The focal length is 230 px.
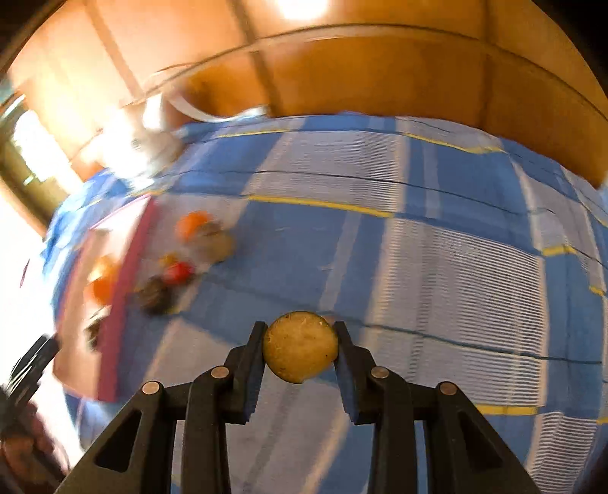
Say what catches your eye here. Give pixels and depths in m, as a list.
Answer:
- round yellow-brown fruit (300,348): 0.096 m

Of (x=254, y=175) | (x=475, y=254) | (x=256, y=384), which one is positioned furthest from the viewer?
(x=254, y=175)

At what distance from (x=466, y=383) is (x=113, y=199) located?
2.193 feet

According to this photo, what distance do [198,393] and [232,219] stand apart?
21.6cm

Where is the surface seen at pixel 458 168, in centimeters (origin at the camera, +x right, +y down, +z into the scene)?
(19.2, -11.6, 21.6)

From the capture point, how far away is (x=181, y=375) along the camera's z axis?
17.0cm

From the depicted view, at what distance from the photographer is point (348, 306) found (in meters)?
0.175

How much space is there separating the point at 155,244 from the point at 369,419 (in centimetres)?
30.3

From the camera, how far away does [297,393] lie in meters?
0.149

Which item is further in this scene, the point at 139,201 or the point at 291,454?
the point at 139,201

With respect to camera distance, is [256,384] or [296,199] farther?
[296,199]

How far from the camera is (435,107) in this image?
268mm

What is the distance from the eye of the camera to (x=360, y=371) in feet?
0.260

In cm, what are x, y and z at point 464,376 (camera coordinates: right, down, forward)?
(11.9, 8.0, 12.3)

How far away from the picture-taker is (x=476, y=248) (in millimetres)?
168

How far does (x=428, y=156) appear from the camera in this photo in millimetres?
235

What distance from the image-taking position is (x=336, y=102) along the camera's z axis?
1.093 ft

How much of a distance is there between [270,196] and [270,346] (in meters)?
0.196
